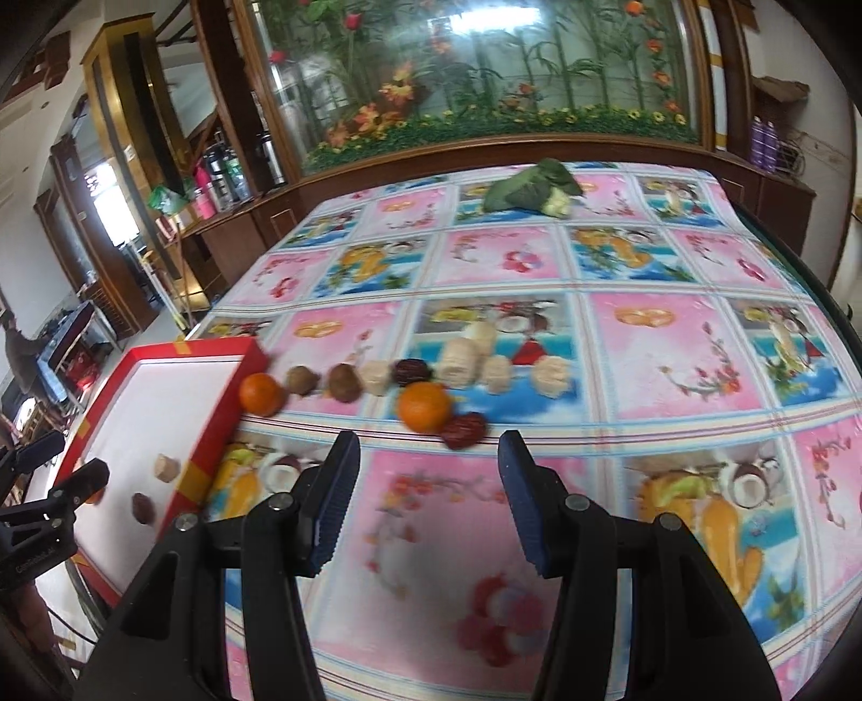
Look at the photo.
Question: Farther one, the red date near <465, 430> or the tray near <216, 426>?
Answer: The tray.

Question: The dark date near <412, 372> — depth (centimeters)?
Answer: 21.5 cm.

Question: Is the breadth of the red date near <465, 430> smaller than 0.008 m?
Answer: No.

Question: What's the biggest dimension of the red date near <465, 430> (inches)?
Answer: 1.1 in.

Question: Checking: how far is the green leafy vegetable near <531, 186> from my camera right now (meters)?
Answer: 0.365 m.

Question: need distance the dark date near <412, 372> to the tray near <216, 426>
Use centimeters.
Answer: 15.1 cm.

